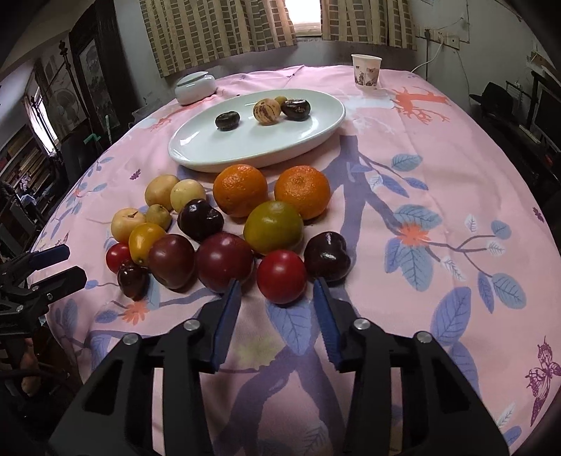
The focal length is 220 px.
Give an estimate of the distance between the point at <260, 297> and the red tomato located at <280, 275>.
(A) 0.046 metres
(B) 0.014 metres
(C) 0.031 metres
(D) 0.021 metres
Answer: C
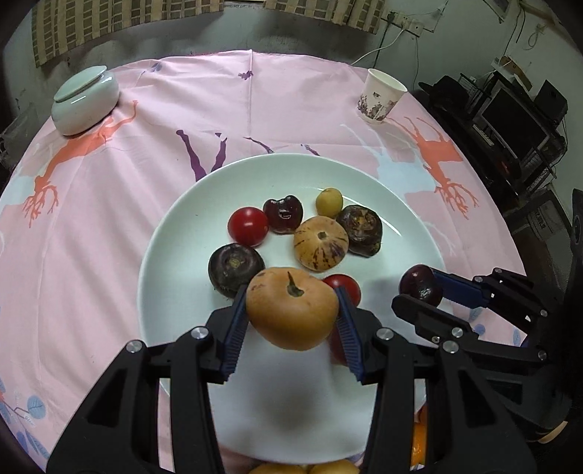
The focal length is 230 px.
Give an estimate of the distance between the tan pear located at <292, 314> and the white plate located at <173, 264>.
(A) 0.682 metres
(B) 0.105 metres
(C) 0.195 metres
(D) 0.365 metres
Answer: B
